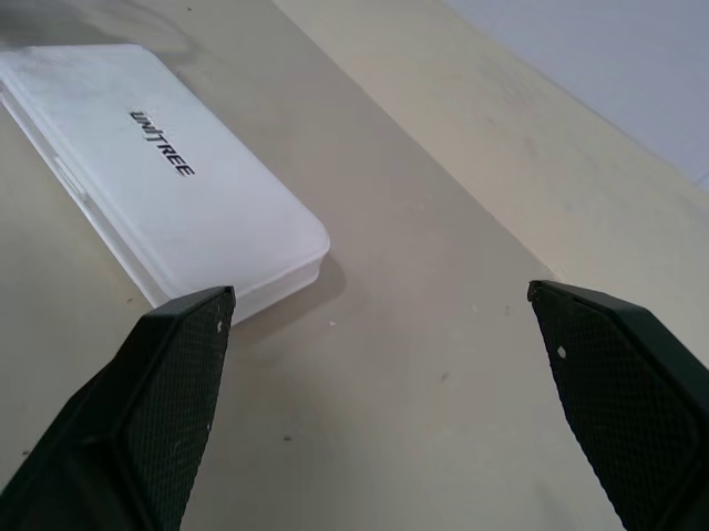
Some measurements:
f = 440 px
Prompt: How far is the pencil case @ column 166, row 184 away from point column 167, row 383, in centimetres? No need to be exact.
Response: 14 centimetres

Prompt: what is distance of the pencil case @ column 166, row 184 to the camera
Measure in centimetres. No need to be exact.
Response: 19 centimetres

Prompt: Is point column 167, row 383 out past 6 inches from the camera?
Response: No

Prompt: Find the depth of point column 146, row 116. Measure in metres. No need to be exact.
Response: 0.21 metres

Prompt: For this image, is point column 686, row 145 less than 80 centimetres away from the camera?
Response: Yes

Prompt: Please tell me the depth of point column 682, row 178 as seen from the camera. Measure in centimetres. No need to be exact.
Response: 45 centimetres

